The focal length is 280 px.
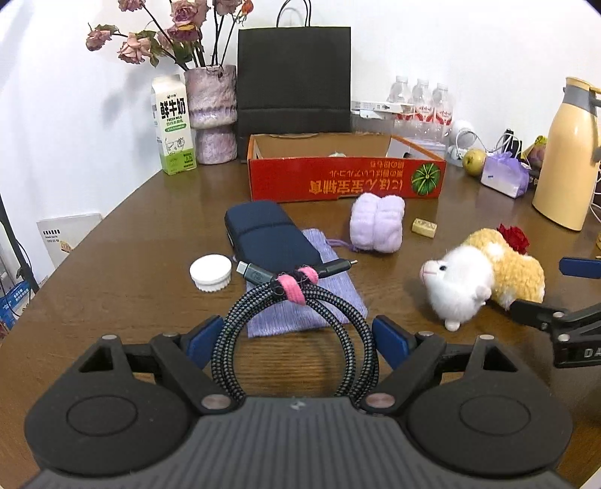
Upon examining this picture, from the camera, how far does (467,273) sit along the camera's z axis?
7.79 inches

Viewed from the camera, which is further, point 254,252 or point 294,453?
point 254,252

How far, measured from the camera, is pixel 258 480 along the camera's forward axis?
0.036 metres

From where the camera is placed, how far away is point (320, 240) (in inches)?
12.27

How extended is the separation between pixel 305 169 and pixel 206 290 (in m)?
0.229

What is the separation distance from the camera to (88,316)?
21.7cm

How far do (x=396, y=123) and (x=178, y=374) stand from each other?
72.1 cm

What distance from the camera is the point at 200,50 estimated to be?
1.536ft

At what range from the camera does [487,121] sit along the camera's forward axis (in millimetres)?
652

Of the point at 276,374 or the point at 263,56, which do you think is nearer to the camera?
the point at 276,374

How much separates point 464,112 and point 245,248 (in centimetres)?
77.0

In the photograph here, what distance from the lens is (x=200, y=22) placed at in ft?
1.274

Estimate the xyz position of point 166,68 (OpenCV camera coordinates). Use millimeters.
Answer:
(-357, -491, 578)

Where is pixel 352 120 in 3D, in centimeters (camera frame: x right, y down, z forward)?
(12.4, -29.8, 59.1)

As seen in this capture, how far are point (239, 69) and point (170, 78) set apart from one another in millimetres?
160

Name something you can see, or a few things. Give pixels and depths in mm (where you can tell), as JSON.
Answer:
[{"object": "carton", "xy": [173, 124], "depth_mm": 529}, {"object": "coiled braided cable", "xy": [296, 331]}]

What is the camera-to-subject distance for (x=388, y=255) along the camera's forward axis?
30.2 cm
